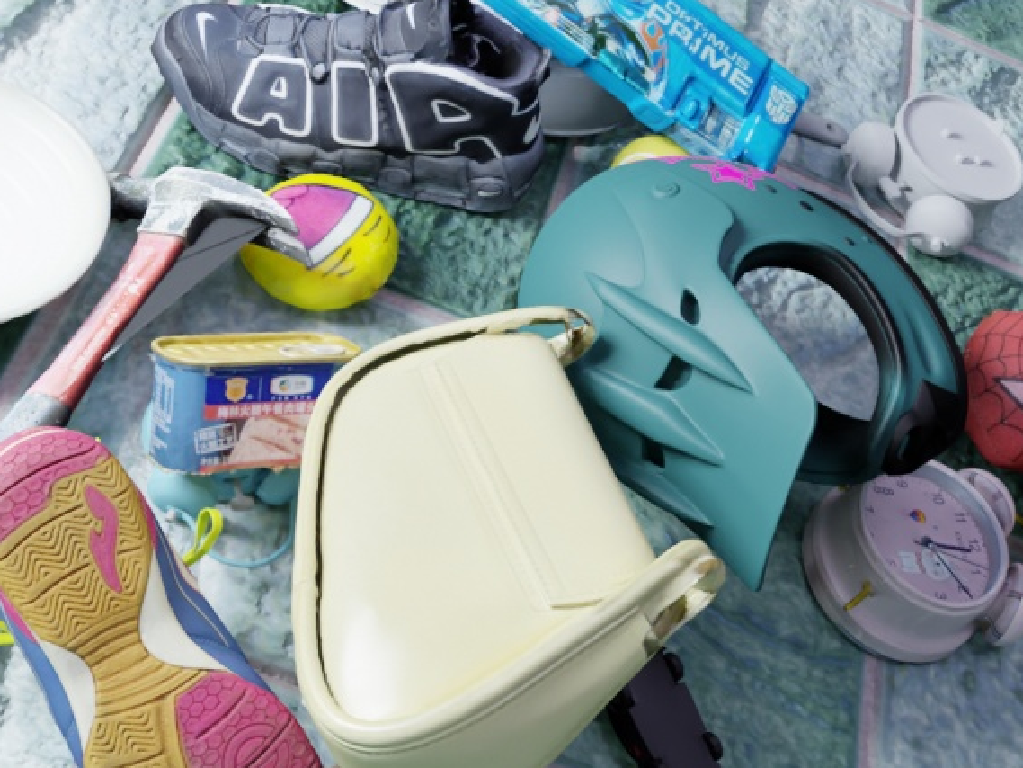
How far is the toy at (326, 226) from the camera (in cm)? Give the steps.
Endpoints: (241, 250), (399, 249)
True size ≈ 9.3 cm
Apparent size = sqrt((399 - 241)^2 + (250 - 249)^2) = 158 px
Focal length ≈ 1650 px
Distance = focal length * true size / apparent size = 1650 * 9.3 / 158 = 97.1 cm
